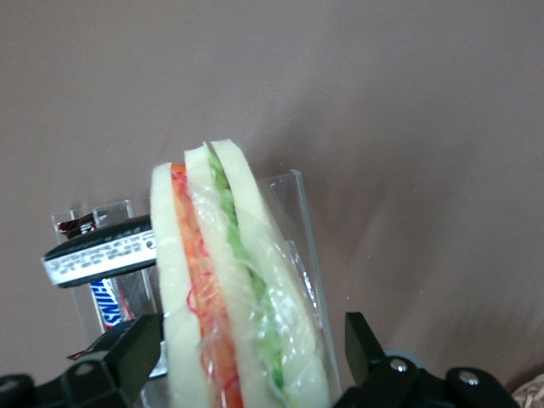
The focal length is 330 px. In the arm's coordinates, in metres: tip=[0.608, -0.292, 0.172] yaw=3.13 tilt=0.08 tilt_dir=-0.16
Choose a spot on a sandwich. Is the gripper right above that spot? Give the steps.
Sandwich: pixel (229, 280)
Going straight down, the gripper lands at: (255, 316)
Error right in the image ≈ -0.004 m
Error up in the image ≈ 0.029 m
Image right, in the arm's axes = (cos(yaw), sin(yaw)) = (cos(3.13), sin(3.13)) = (-1.000, 0.012)
Image up, in the arm's axes = (-sin(yaw), cos(yaw)) = (-0.012, -1.000)
Move = error right * image right + error up * image up = -0.004 * (-1.000, 0.012) + 0.029 * (-0.012, -1.000) = (0.004, -0.029) m
New position = tip + move = (0.608, -0.292) + (0.004, -0.029) = (0.612, -0.321) m
Length of the move = sqrt(0.004^2 + (-0.029)^2) = 0.029 m
Lined up (within 0.02 m)? 0.029 >= 0.02, so no
